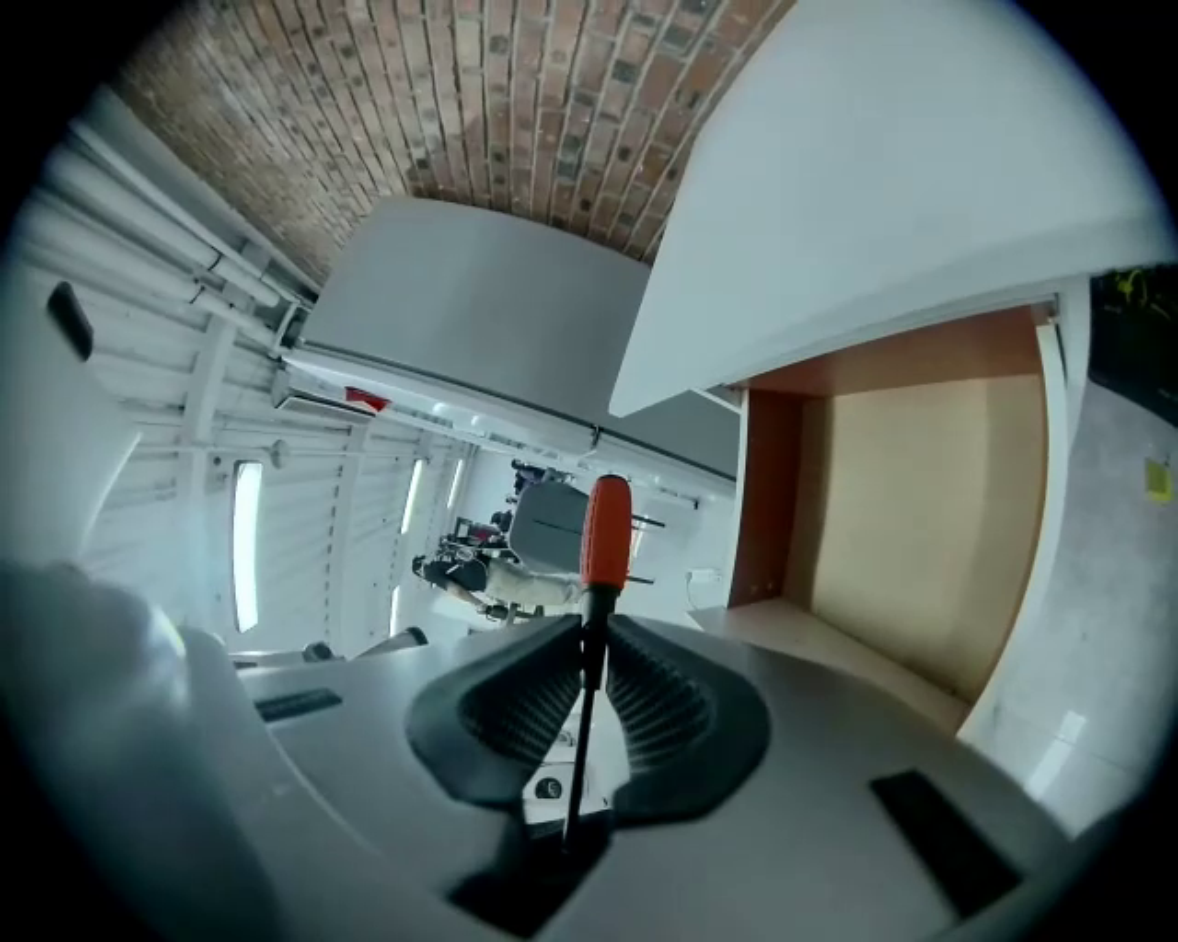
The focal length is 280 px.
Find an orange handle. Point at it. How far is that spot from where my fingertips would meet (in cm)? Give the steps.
Where the fingertips would meet: at (570, 608), depth ≈ 10.7 cm
Orange handle: at (606, 532), depth ≈ 12.3 cm
Ahead = object depth − fingertip depth = 12.3 − 10.7 = 1.6 cm
Right of the fingertips ≈ 1.6 cm
Down from the fingertips ≈ -2.8 cm
Distance = √(ahead² + right² + down²) = √(1.6² + 1.6² + (-2.8)²) = 3.6 cm
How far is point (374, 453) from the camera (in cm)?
349.2
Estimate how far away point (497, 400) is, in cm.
61.6
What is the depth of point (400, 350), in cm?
55.9
